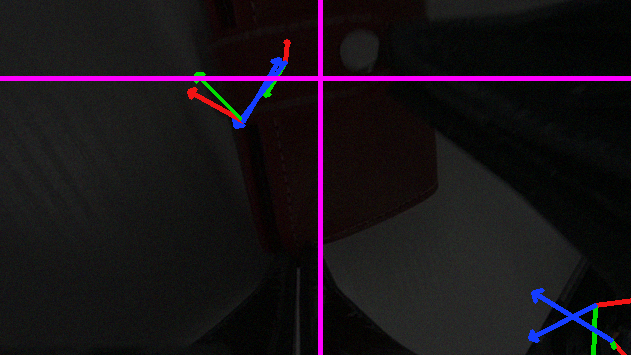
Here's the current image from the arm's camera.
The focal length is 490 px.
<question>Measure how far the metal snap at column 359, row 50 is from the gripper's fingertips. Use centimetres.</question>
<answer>6.8</answer>
